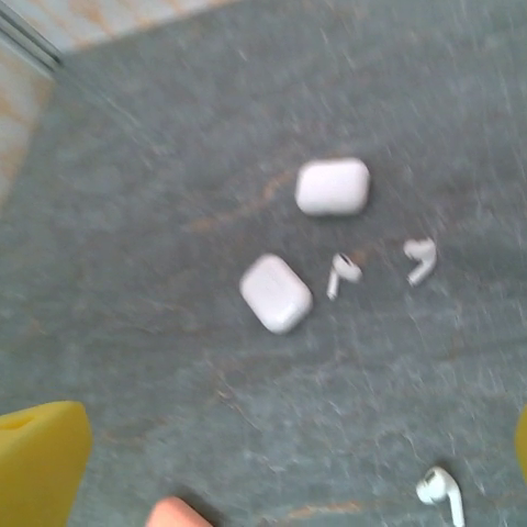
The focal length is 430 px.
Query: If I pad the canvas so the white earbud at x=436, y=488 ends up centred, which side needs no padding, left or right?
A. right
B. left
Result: B
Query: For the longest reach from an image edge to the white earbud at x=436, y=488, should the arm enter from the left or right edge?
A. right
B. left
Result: B
